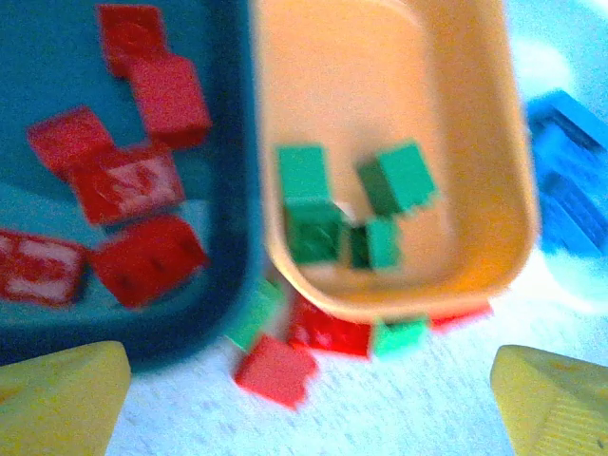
What's the camera's distance to the spot at column 248, row 101 (meters)? Reply in plain English. -> 0.172 metres from the camera.
Estimate the depth separation of the spot at column 466, row 74 relative to the spot at column 158, row 381. Give it in meters. Reply in plain English. -> The spot at column 466, row 74 sits 0.054 metres further back.
Tell me the distance between the spot at column 248, row 101 and the spot at column 2, row 338. Give it in meters. Reply in plain English. -> Straight line: 0.165 metres.
